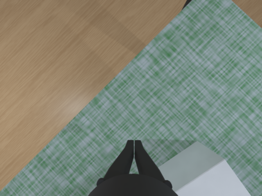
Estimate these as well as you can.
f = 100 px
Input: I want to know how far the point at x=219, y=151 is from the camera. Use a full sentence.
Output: In camera coordinates, the point at x=219, y=151 has a depth of 19.6 cm.
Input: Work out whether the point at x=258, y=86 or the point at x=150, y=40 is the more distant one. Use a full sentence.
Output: Ranking the point at x=258, y=86 and the point at x=150, y=40 by depth, the farther comes out as the point at x=150, y=40.
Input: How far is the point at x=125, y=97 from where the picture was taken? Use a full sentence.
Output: Relative to the camera, the point at x=125, y=97 sits at a depth of 20.3 cm.
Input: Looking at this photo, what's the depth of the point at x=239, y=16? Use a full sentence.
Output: The point at x=239, y=16 appears at a camera distance of 19.6 cm.
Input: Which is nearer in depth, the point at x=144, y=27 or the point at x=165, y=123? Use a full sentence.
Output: Out of the point at x=144, y=27 and the point at x=165, y=123, closest to the camera is the point at x=165, y=123.
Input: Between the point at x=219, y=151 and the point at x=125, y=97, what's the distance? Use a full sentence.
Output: distance from the point at x=219, y=151 to the point at x=125, y=97 is roughly 21.3 cm
